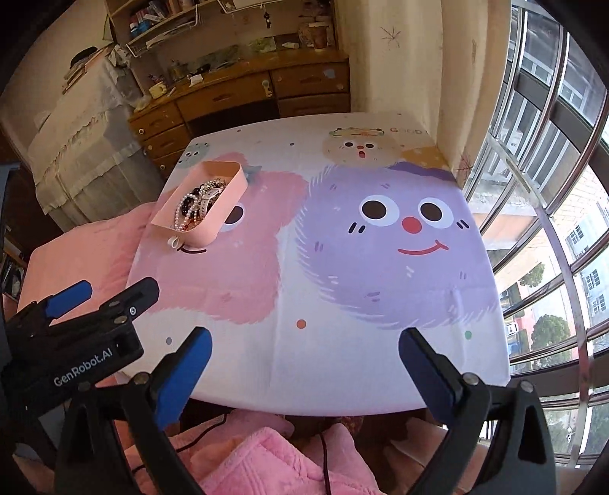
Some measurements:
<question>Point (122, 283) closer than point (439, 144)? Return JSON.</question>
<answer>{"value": false}</answer>
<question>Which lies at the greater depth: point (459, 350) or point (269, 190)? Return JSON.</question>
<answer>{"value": "point (269, 190)"}</answer>
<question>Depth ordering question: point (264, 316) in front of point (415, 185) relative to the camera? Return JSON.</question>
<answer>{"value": true}</answer>
